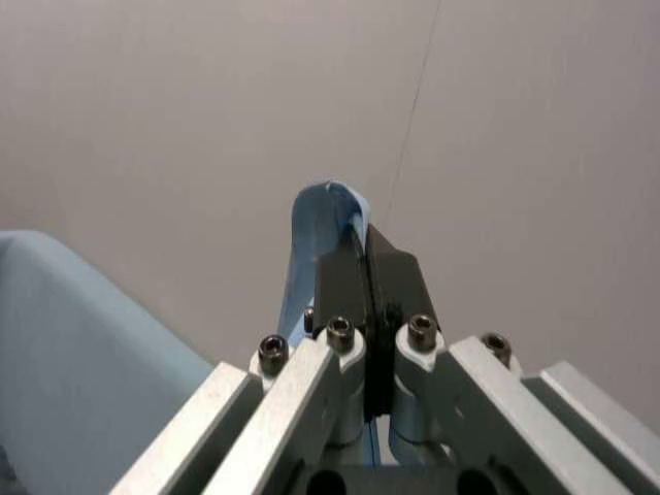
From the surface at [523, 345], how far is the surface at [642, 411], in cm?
The distance is about 14.0 cm.

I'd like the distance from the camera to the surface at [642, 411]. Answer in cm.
About 42.2 cm from the camera.

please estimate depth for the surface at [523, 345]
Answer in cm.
The depth is 49.0 cm.

